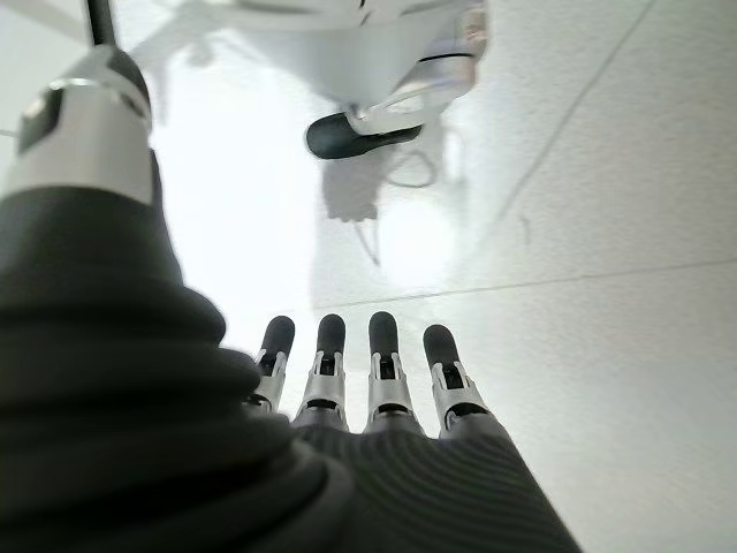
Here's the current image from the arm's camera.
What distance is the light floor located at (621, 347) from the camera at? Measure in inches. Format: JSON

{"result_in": 24.1}

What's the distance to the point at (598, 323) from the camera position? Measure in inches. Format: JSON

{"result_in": 24.1}

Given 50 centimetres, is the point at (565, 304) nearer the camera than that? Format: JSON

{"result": false}

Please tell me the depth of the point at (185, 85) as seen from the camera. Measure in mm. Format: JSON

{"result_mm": 598}

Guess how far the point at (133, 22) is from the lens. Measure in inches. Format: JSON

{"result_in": 23.2}

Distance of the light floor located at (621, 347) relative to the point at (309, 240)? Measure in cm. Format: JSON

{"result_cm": 54.6}

